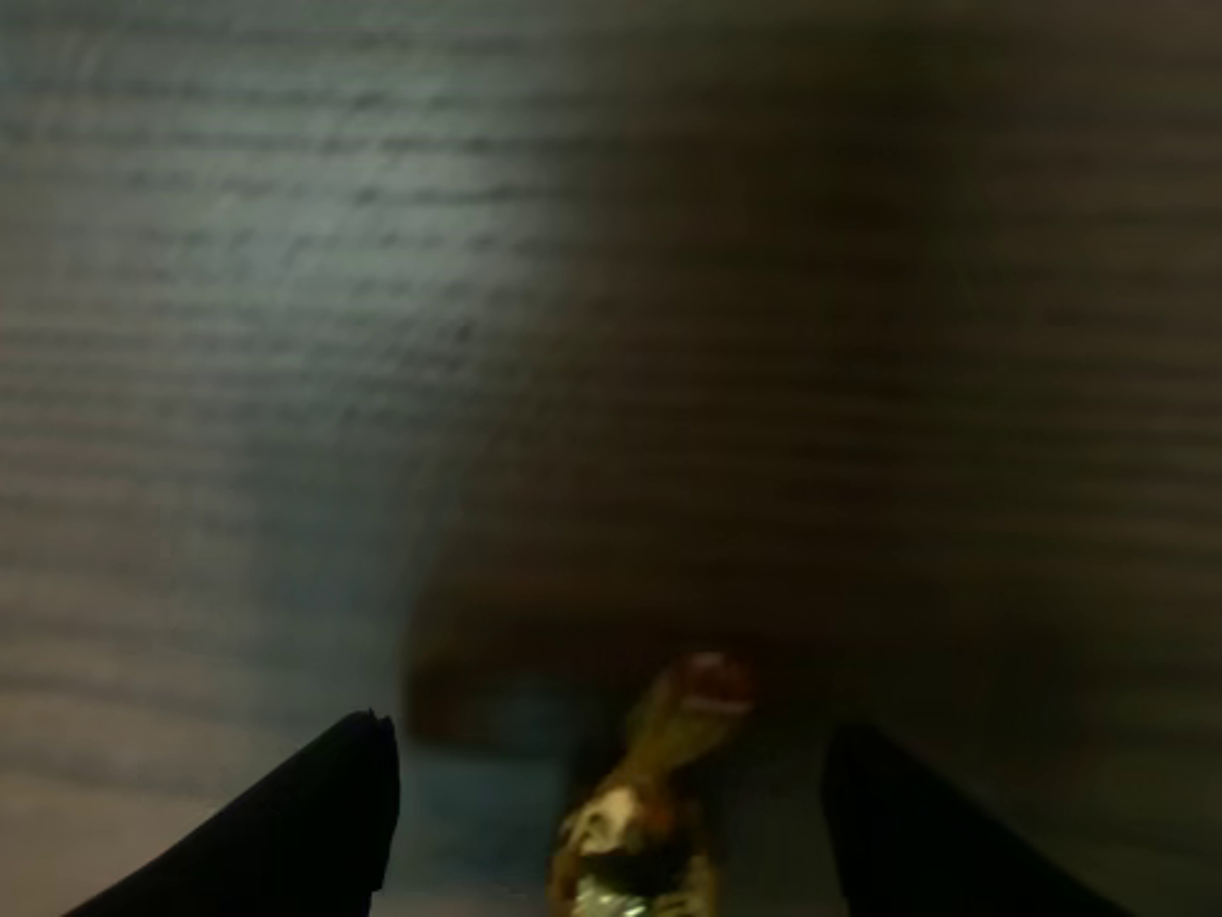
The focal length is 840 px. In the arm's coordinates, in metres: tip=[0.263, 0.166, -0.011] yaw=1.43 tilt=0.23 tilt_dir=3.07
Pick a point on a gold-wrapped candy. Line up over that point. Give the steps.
Gold-wrapped candy: at (635, 869)
Where the gripper would land: (624, 722)
Offset right in the image ~ 0.002 m
Offset up in the image ~ -0.014 m
Image right, in the arm's axes = (cos(yaw), sin(yaw)) = (cos(1.43), sin(1.43)) = (0.140, 0.990)
Image up, in the arm's axes = (-sin(yaw), cos(yaw)) = (-0.990, 0.140)
Move = offset right * image right + offset up * image up = 0.002 * (0.140, 0.990) + (-0.014) * (-0.990, 0.140) = (0.014, 0.000) m
Goal = tip + move = (0.263, 0.166) + (0.014, 0.000) = (0.277, 0.166) m
Distance to move = sqrt(0.014**2 + 0.000**2) = 0.014 m
Lined up to begin with (within 0.02 m)? 0.014 < 0.02, so yes
